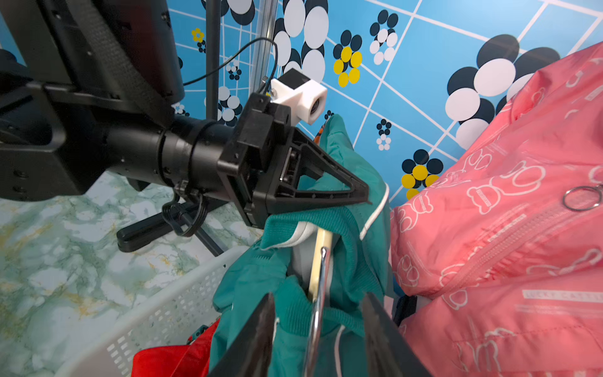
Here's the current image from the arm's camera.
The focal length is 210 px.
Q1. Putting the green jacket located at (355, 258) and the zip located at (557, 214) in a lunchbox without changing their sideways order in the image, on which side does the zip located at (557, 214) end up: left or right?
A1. right

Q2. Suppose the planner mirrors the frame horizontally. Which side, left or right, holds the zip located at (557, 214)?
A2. left

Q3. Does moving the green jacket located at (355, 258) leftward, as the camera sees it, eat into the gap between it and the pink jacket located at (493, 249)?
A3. no

